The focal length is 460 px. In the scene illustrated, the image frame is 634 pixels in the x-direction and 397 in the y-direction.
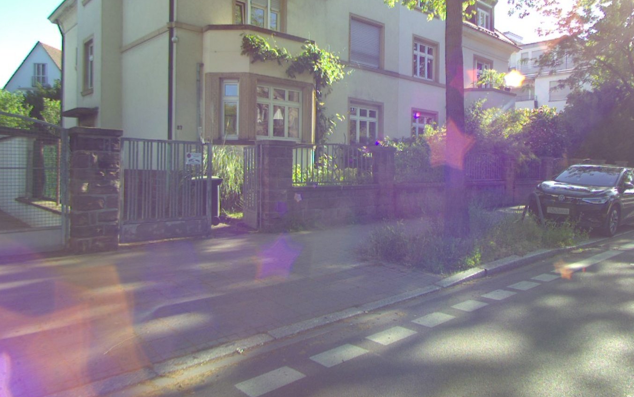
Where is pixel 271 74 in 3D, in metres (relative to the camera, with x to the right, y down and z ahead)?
(-1.35, -3.56, 13.70)

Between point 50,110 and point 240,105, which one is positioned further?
point 50,110

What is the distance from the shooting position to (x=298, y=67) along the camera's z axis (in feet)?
46.4

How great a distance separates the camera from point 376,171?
452 inches

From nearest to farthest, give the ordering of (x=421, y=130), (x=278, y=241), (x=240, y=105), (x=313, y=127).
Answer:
(x=278, y=241) → (x=240, y=105) → (x=313, y=127) → (x=421, y=130)

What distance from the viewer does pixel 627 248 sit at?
884cm

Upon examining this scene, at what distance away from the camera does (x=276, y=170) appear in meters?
9.30

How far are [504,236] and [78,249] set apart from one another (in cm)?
701

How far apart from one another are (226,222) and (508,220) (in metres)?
6.09

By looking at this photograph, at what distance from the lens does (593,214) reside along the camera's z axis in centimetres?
1031

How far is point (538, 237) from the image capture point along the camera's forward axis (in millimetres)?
8863

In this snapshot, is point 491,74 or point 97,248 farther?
point 491,74

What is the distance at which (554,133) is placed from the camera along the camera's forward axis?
23.4 meters

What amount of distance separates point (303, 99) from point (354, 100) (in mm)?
3858

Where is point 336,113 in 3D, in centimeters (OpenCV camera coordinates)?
(73, -304, 1718)

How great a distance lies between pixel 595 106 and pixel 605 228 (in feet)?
68.5

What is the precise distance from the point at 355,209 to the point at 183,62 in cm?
655

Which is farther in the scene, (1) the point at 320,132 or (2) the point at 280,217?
(1) the point at 320,132

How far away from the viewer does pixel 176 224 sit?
8212 millimetres

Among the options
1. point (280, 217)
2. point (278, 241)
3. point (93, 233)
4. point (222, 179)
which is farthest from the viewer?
point (222, 179)

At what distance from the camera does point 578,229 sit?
9.87 m

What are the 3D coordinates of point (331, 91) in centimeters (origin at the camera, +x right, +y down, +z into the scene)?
(53, -384, 1700)

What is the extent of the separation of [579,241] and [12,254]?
32.2 feet
